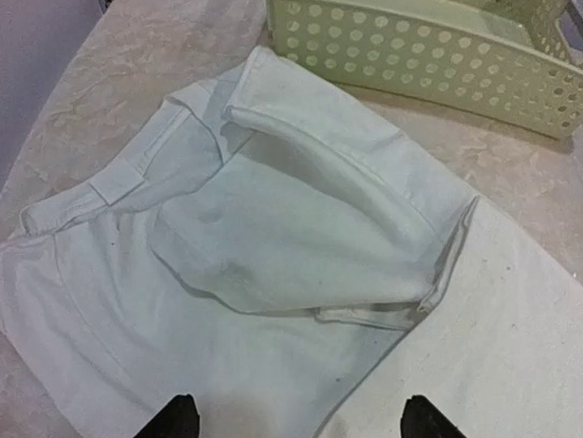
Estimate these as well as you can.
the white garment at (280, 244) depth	0.19 meters
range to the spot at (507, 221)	0.20 meters
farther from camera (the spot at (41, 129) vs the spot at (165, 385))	the spot at (41, 129)
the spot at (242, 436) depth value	0.16 meters
